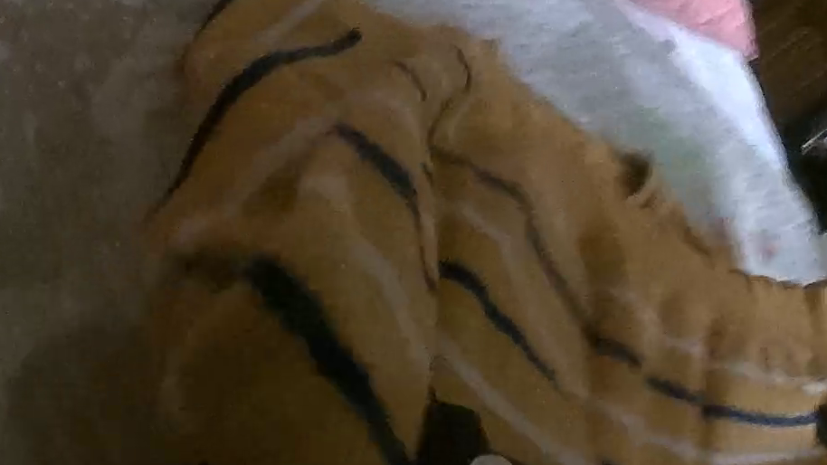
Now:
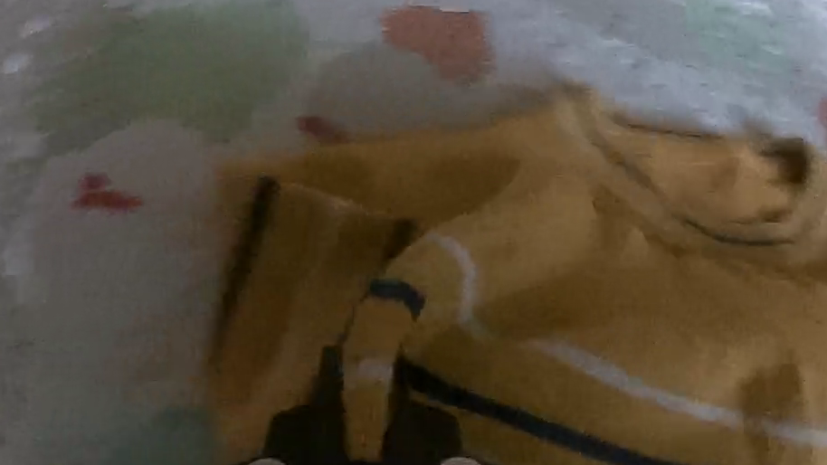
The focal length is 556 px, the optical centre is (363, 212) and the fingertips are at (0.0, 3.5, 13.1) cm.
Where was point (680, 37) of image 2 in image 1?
[628, 135]
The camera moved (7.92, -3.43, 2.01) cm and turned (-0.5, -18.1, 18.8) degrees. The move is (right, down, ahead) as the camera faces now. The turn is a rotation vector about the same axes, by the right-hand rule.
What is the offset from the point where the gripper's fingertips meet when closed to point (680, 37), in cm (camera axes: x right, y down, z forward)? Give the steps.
In image 1: (628, 135)
Lens distortion: too large to triangulate
Depth ≈ 26.8 cm
Right of the camera ≈ 18.1 cm
Down from the camera ≈ -10.0 cm
Offset = (right, down, depth) − fingertips = (18.1, -10.0, 26.8) − (0.0, 3.5, 13.1) = (18.1, -13.5, 13.7) cm
Between the fingers? no
